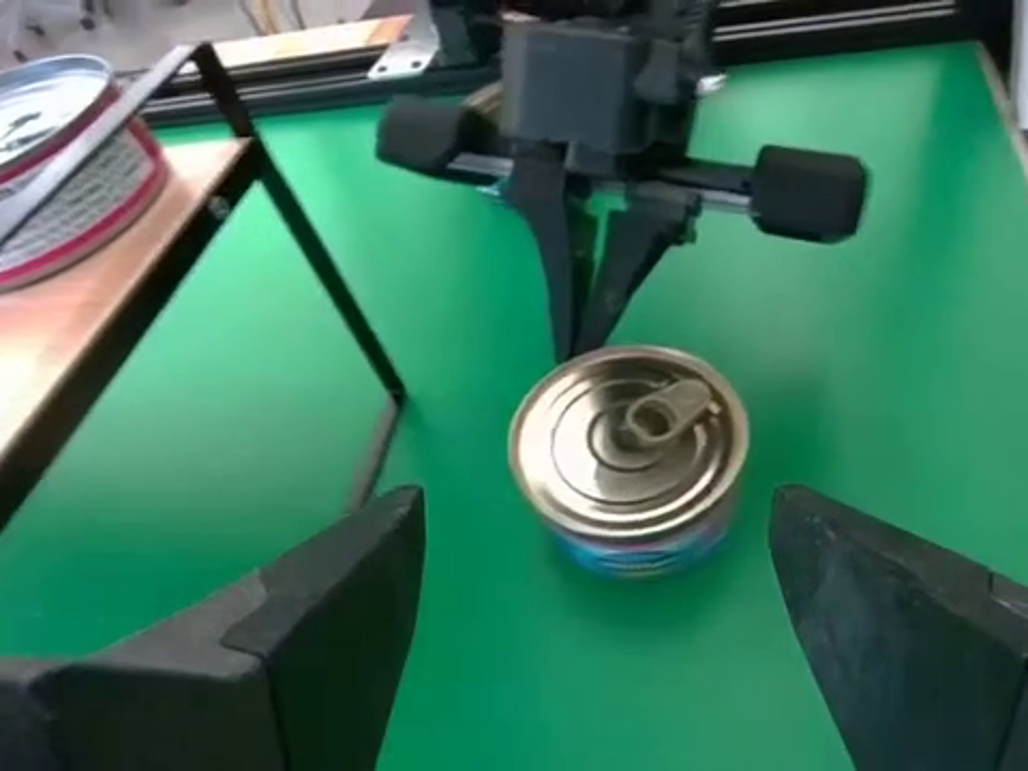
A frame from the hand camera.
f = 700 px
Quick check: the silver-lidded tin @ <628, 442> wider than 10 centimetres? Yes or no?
No.
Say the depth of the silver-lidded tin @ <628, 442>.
Approx. 9.7 inches.
